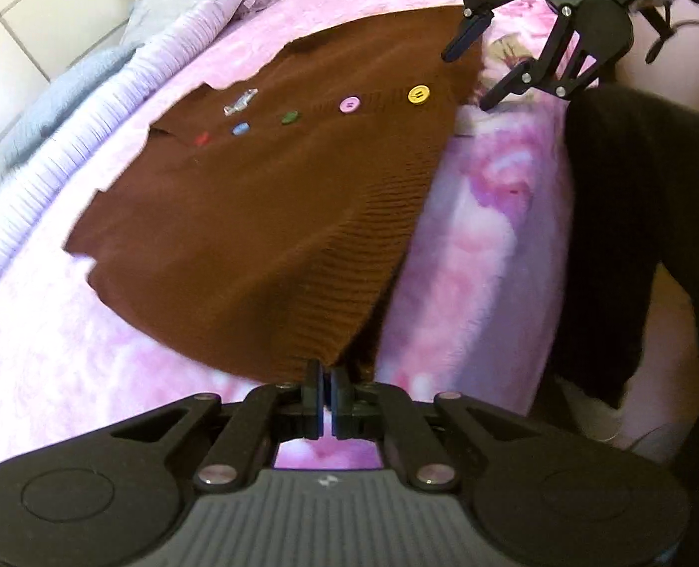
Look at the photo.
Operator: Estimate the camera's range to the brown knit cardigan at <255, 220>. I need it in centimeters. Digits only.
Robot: 26.7
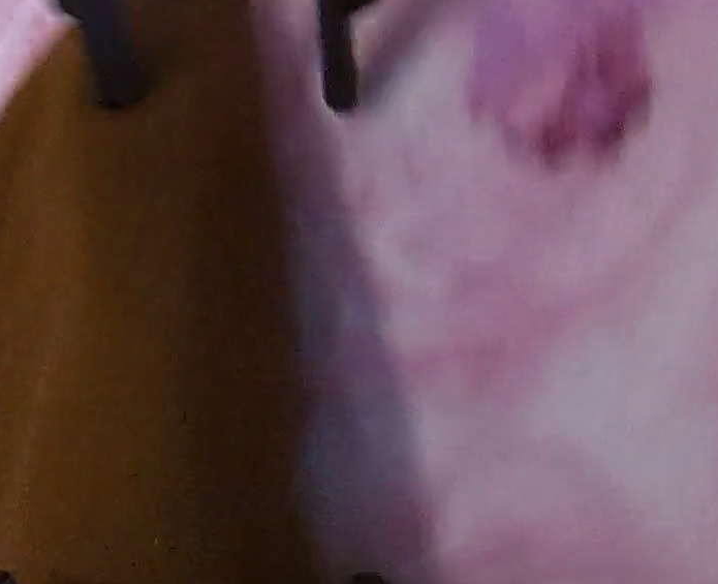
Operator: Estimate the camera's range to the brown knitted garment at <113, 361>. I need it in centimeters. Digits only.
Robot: 17.2
